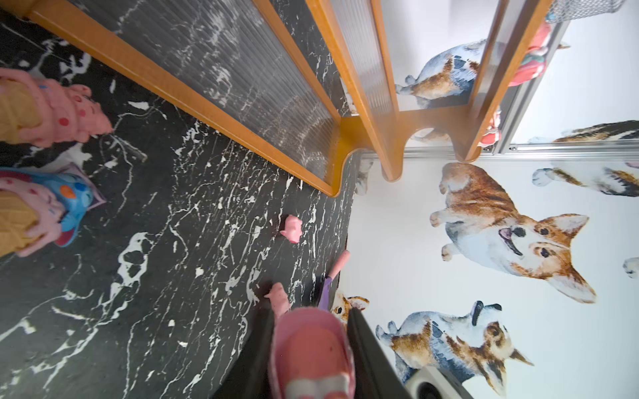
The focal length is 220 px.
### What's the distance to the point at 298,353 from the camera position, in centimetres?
7.3 centimetres

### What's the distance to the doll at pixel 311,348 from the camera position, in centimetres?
7.4 centimetres

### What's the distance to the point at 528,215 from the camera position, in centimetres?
61.6 centimetres

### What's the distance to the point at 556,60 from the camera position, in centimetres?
46.7 centimetres

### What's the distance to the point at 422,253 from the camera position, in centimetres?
67.6 centimetres

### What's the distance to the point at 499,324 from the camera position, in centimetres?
54.7 centimetres

